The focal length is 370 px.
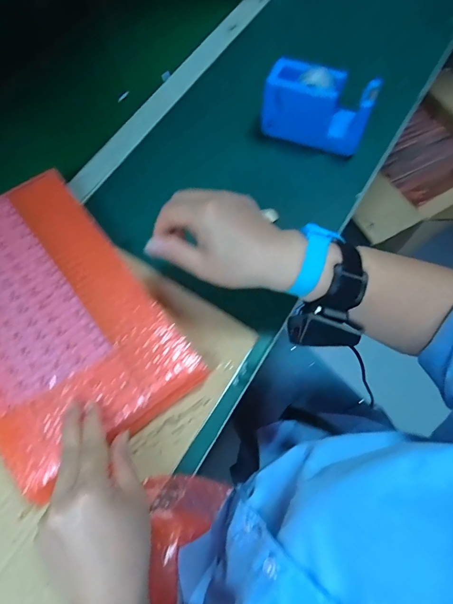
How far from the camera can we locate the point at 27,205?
0.438 m

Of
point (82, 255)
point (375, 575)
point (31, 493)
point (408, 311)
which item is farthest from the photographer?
point (82, 255)

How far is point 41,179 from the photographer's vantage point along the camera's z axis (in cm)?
45.5

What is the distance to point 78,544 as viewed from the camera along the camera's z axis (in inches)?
10.63

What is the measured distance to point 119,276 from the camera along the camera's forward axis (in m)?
0.404

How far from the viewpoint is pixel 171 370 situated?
1.180ft

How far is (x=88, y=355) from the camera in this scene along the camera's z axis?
0.368 meters

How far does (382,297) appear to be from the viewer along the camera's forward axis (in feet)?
1.247

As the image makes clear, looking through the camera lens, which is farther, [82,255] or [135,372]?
[82,255]

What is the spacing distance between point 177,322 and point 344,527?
0.244 metres

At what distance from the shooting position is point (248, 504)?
35.5 cm

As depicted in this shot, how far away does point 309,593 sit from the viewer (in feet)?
0.704

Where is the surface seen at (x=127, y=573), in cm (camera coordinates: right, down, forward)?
(-7.3, 20.0, 27.4)

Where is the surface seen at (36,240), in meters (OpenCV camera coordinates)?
(-0.214, -0.069, 0.418)

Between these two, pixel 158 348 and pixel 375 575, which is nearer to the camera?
pixel 375 575

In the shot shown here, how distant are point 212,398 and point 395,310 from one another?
8.14 inches

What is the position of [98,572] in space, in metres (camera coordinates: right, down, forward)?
(-0.092, 0.194, 0.267)

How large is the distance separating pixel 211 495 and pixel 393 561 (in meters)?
0.196

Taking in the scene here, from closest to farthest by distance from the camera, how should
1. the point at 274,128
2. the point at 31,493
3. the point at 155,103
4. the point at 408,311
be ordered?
the point at 31,493 → the point at 408,311 → the point at 274,128 → the point at 155,103

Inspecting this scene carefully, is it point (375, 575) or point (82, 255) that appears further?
point (82, 255)

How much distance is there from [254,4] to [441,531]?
733mm

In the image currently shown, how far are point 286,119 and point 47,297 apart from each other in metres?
0.359

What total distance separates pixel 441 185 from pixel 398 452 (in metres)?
1.331
